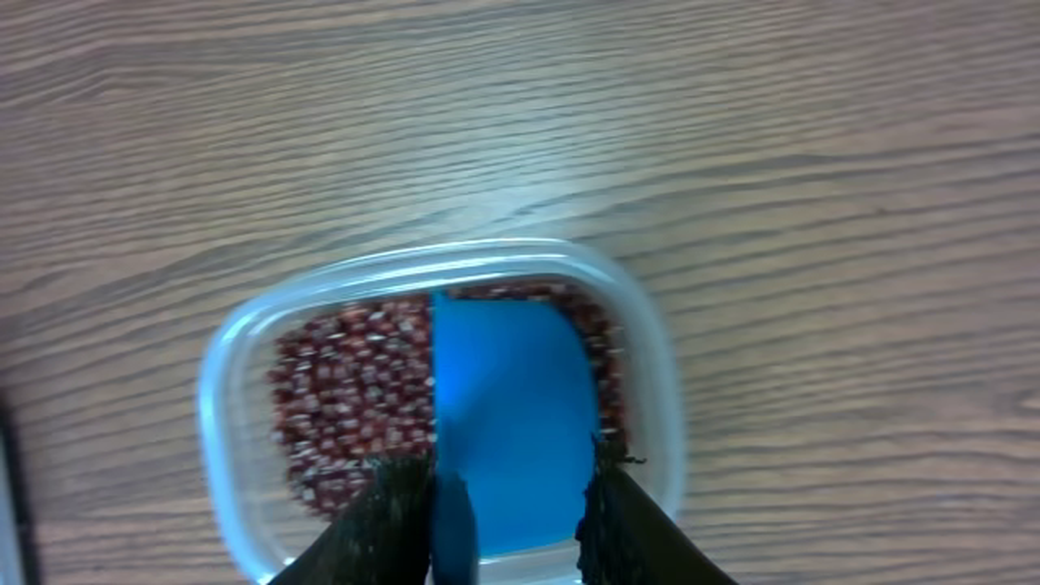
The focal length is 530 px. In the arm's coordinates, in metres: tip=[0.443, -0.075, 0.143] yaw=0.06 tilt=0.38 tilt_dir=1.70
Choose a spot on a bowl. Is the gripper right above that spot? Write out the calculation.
Bowl: at (268, 528)
Where the gripper would land: (526, 350)
Error right in the image ≈ -0.092 m
Error up in the image ≈ -0.057 m
Image right, in the arm's axes = (cos(yaw), sin(yaw)) = (cos(0.06), sin(0.06)) = (0.998, 0.060)
Image up, in the arm's axes = (-sin(yaw), cos(yaw)) = (-0.060, 0.998)
Move = error right · image right + error up · image up = -0.092 · (0.998, 0.060) + (-0.057) · (-0.060, 0.998) = (-0.088, -0.062) m
New position = tip + move = (0.443, -0.075) + (-0.088, -0.062) = (0.355, -0.137) m
Distance to move = √((-0.088)² + (-0.062)²) = 0.108 m
Lined up (within 0.02 m)? 0.108 ≥ 0.02, so no
